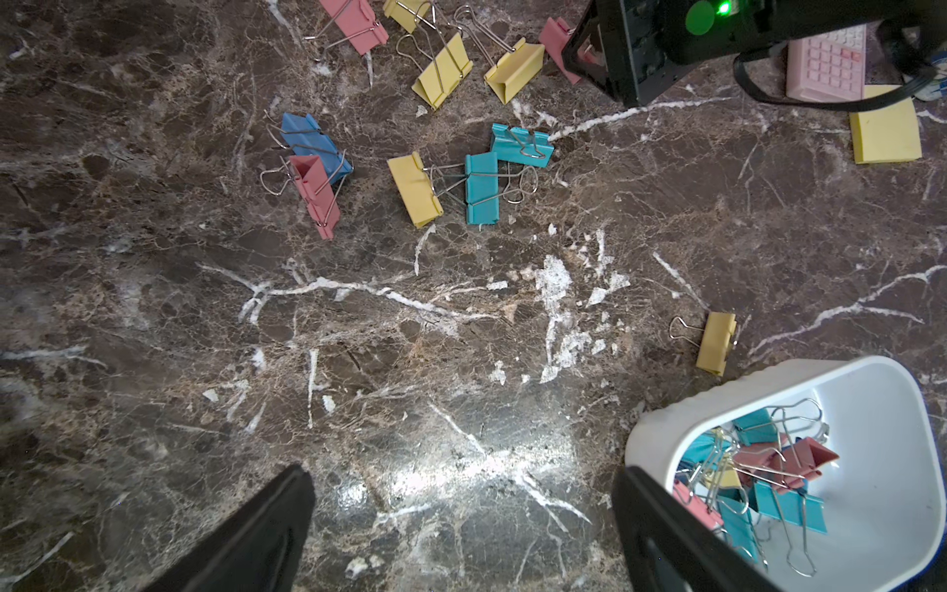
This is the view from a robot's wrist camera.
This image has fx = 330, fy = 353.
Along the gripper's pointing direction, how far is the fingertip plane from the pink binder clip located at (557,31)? 29.1 centimetres
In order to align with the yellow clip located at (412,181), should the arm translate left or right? Left
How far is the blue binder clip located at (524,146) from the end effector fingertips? 23.9 centimetres
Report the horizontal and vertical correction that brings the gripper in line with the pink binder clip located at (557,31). 8.3 centimetres to the right; 14.9 centimetres up
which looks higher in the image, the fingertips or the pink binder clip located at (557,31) The pink binder clip located at (557,31)
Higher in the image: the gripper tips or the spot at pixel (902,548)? The gripper tips
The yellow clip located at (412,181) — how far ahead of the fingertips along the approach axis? 20.3 centimetres
